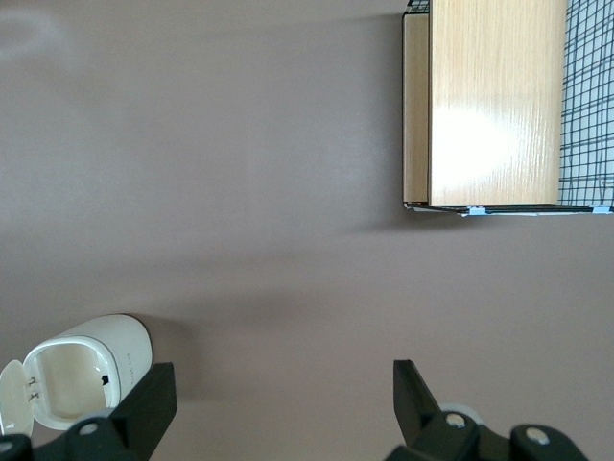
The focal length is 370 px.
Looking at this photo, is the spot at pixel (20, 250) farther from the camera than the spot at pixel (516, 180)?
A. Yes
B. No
A
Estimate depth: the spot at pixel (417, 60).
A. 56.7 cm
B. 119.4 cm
A
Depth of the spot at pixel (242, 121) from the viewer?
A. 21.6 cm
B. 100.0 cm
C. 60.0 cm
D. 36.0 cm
C
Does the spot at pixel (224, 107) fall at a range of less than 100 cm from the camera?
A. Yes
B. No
A
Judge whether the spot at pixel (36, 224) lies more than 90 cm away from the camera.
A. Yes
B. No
B
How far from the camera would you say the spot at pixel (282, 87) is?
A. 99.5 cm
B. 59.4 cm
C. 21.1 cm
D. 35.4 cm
B
